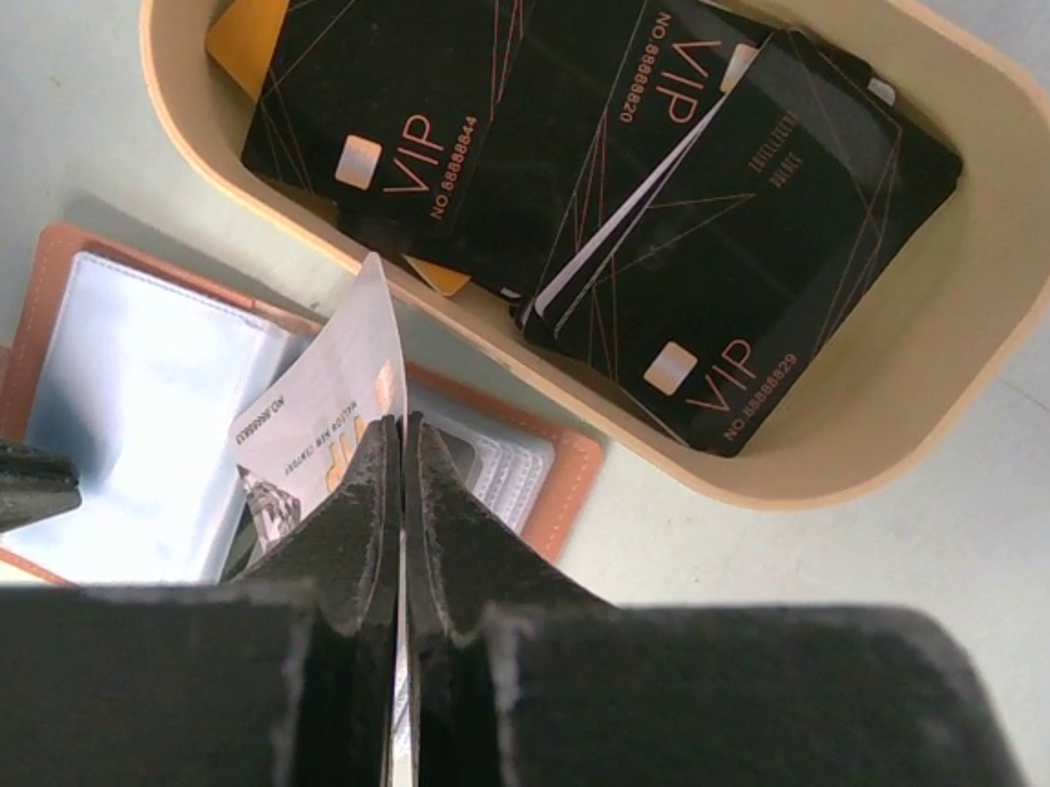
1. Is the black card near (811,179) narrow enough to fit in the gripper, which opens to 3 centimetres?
Nope
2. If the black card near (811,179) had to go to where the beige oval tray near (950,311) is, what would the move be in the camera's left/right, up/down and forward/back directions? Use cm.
right 2.9, down 3.0, back 0.4
